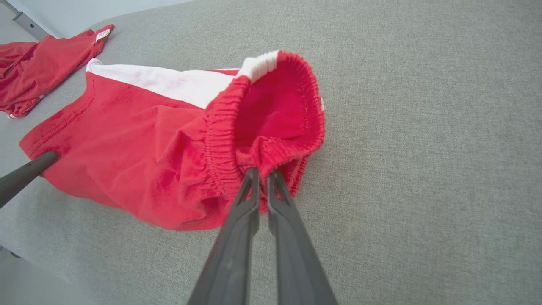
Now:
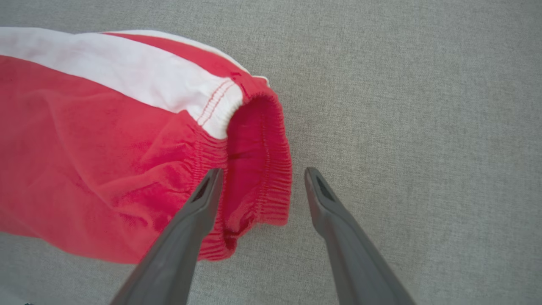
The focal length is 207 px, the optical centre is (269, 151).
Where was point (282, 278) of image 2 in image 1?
[351, 284]
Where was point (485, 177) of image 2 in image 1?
out of view
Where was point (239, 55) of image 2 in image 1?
hidden
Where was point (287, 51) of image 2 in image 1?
[338, 84]
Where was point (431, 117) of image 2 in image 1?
[483, 128]
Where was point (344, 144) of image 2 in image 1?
[400, 157]
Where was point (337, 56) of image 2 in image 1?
[383, 84]
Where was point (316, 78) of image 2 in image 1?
[366, 102]
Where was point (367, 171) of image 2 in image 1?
[426, 180]
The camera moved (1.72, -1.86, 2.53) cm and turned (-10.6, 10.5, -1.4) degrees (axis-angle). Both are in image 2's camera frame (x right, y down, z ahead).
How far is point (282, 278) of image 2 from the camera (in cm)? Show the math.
Same point in image 1: (351, 284)
Lens distortion: small
Without the rotation = (351, 284) rotated by (10.6, -10.5, 1.4) degrees = (302, 231)
Shift in y = 231 - 278 = -47 px
Pixels from centre = 231 - 151 = 80 px
Depth = (focal length * move down - pixels from centre * move ahead) / shift = (207 * (-1.86) - 80 * 2.53) / (-47) = (-385.02 - 202.4) / (-47) = -587.42 / (-47) = 12.5 cm
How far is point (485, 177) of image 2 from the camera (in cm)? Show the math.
Same point in image 1: out of view, so can't triangulate
Estimated depth ~ 13.1 cm
